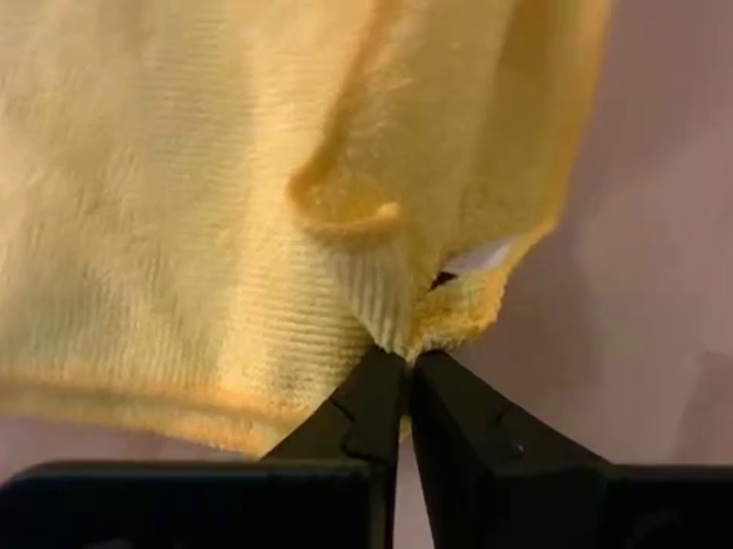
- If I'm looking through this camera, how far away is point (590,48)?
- Roughly 4.6 inches.
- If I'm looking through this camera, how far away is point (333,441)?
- Roughly 2.4 inches.
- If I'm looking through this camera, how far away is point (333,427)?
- Roughly 2.6 inches.
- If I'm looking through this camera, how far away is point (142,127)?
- Roughly 4.6 inches.
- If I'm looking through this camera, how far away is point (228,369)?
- Roughly 4.5 inches.
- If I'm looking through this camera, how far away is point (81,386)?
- Roughly 4.6 inches.
